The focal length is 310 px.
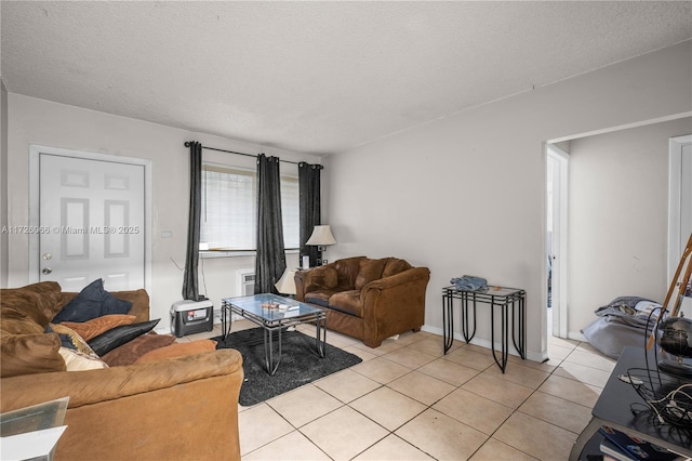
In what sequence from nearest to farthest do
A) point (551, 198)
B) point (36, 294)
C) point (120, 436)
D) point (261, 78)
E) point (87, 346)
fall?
point (120, 436)
point (87, 346)
point (36, 294)
point (261, 78)
point (551, 198)

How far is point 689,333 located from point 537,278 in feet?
5.19

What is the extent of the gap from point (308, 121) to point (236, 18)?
1.87 metres

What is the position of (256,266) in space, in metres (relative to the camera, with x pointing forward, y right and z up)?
(4.70, -1.37, -0.55)

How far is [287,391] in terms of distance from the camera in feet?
7.97

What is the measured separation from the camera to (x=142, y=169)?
387cm

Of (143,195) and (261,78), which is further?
(143,195)

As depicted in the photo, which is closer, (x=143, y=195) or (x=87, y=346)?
(x=87, y=346)

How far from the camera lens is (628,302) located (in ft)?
10.3

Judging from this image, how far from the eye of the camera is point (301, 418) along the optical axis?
2070 millimetres

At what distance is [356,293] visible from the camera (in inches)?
145

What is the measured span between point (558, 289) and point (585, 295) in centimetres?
26

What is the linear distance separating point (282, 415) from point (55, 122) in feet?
12.5

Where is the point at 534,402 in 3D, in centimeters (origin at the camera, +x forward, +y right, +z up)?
(226, 139, -126)

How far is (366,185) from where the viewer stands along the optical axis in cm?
485

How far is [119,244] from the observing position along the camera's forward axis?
3705 millimetres

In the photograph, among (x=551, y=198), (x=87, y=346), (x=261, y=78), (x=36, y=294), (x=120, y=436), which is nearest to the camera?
(x=120, y=436)

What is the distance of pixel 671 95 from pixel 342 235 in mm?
4058

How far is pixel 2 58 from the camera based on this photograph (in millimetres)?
2441

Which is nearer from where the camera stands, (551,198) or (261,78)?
(261,78)

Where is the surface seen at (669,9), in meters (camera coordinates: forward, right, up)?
(1.95, 2.06, 1.41)

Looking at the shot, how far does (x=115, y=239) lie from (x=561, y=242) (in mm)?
5352

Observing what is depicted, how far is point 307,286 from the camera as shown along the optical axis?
4.30m
